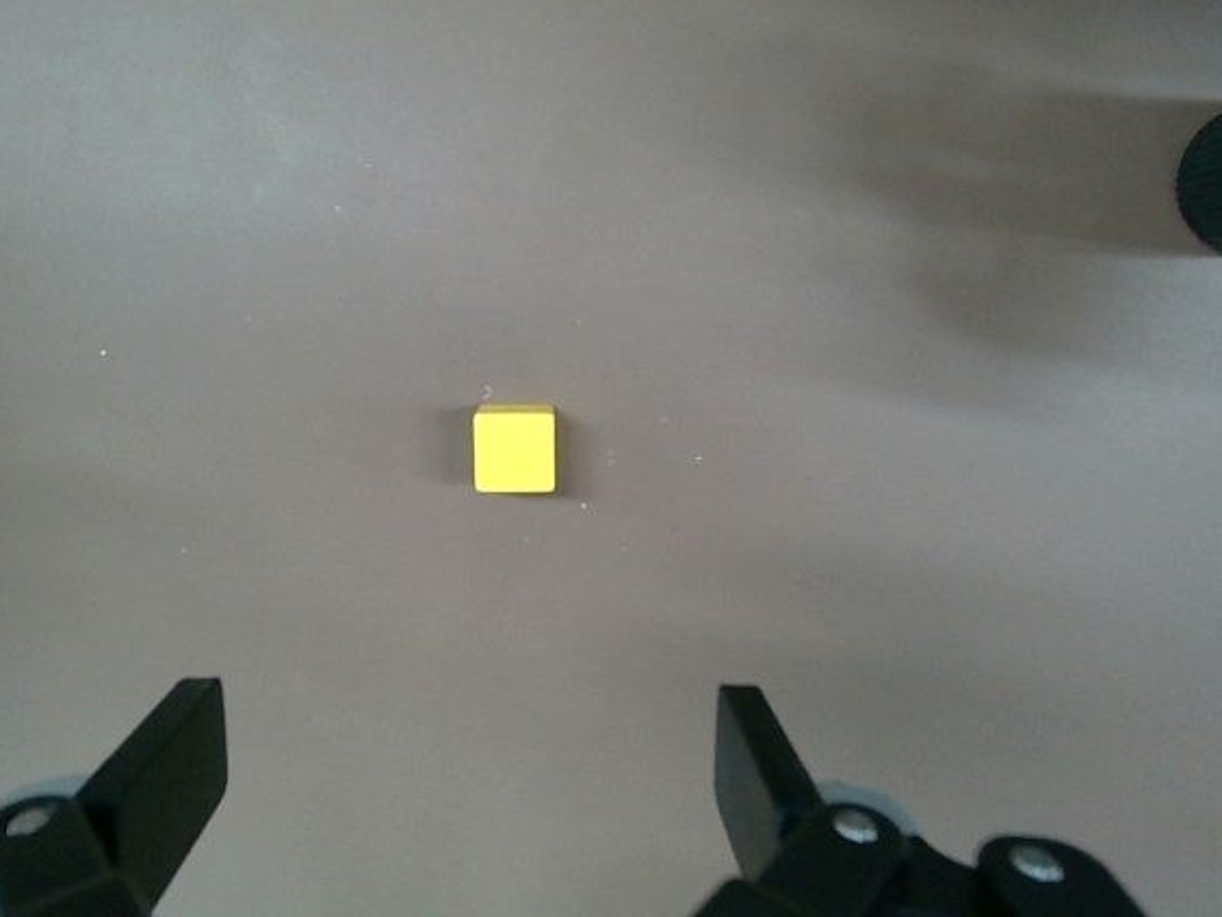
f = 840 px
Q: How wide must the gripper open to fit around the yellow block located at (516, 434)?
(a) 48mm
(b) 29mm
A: (a)
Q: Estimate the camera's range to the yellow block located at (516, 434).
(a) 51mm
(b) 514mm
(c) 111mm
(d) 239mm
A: (b)
